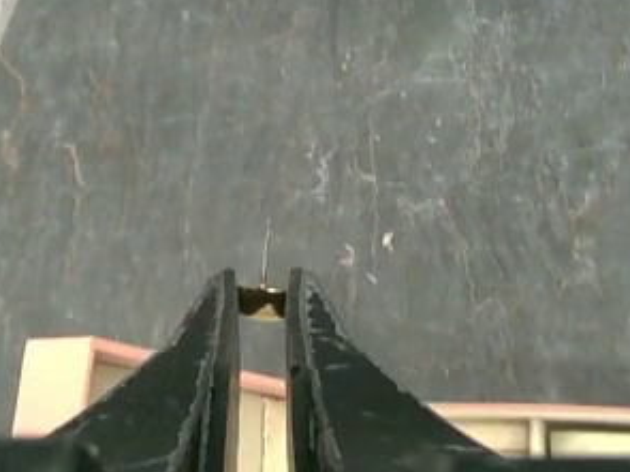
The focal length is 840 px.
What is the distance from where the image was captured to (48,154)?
1.914ft

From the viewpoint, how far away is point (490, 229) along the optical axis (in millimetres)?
459

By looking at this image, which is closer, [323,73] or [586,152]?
[586,152]

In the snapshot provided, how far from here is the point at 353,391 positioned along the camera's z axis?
92mm

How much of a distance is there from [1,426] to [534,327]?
335mm

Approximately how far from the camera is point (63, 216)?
22.18 inches

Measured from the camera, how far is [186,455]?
2.89 inches

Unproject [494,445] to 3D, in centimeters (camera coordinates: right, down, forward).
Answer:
(7.5, 8.7, 36.1)

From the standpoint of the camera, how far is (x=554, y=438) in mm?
350

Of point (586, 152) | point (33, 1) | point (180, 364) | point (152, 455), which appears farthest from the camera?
point (33, 1)

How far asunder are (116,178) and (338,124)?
0.158 meters

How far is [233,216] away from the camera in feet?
1.696

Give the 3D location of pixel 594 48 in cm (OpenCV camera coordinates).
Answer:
(15.5, -10.5, 46.7)

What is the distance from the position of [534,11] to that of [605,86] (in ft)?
0.207

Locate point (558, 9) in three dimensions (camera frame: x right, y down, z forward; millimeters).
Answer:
(140, -131, 481)

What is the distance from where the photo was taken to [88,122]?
579 mm

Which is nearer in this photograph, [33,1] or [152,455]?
[152,455]

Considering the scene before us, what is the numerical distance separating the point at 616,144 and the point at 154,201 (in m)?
0.280

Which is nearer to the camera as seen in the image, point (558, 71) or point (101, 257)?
point (558, 71)

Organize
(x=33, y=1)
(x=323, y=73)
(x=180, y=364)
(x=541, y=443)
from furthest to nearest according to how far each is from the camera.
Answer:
(x=33, y=1)
(x=323, y=73)
(x=541, y=443)
(x=180, y=364)

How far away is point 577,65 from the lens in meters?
0.468

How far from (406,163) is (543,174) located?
77mm

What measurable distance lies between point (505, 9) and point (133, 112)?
0.253 metres
